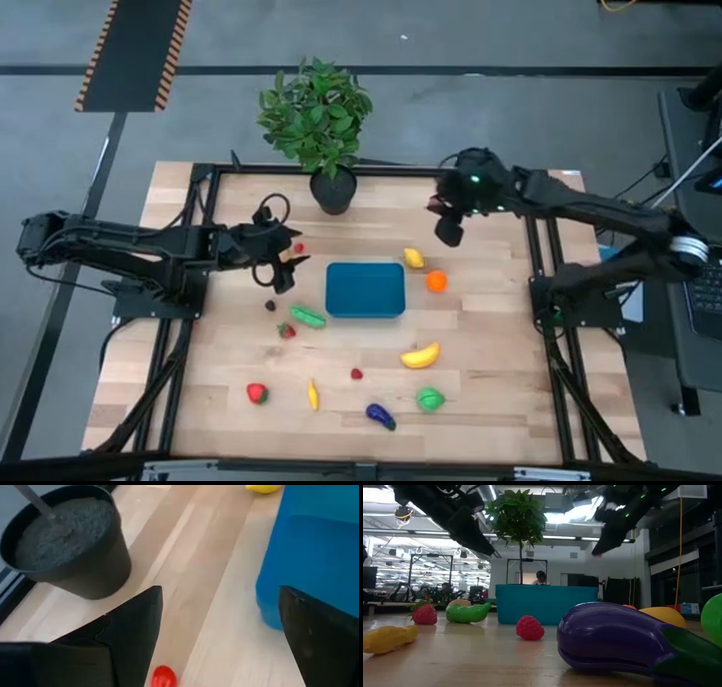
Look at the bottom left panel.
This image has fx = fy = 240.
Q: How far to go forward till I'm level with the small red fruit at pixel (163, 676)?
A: 7.3cm
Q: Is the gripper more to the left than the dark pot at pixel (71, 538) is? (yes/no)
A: No
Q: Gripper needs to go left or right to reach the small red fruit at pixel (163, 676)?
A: Left
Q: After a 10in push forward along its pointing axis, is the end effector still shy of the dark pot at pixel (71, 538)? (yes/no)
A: No
